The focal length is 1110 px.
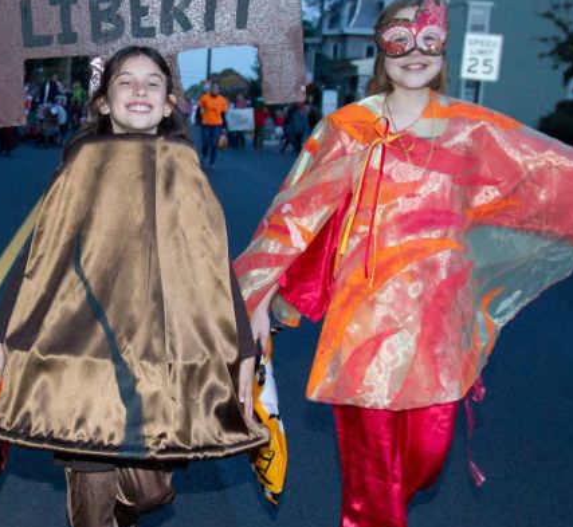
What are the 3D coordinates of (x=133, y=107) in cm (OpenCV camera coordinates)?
(-43, -44, 316)

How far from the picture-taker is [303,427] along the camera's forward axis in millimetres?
5510

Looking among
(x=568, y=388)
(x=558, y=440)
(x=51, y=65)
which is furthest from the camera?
(x=51, y=65)

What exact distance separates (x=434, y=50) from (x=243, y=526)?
1.94m

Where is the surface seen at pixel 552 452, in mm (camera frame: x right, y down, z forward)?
(1263, 899, 5214)

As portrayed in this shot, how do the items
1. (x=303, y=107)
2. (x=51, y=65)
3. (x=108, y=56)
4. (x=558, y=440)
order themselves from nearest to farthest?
(x=108, y=56) < (x=558, y=440) < (x=303, y=107) < (x=51, y=65)

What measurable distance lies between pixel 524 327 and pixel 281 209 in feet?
16.8

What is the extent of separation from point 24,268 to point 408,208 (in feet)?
3.69

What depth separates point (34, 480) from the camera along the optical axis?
15.1ft

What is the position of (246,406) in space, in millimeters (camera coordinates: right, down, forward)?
(-114, 407, 3128)

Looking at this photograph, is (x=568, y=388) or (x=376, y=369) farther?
(x=568, y=388)

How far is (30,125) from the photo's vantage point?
2673cm

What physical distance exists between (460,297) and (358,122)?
0.62m

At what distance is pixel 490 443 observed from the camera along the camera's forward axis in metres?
5.32

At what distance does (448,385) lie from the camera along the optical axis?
10.7 feet

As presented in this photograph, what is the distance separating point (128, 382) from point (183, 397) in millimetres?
148

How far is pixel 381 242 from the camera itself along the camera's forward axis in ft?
10.8

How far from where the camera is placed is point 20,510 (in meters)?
4.27

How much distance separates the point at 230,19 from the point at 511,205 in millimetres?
1198

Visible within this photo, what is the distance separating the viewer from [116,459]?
2.82 m

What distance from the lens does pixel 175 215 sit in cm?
295

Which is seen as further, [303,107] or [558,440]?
[303,107]

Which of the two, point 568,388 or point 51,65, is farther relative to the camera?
point 51,65
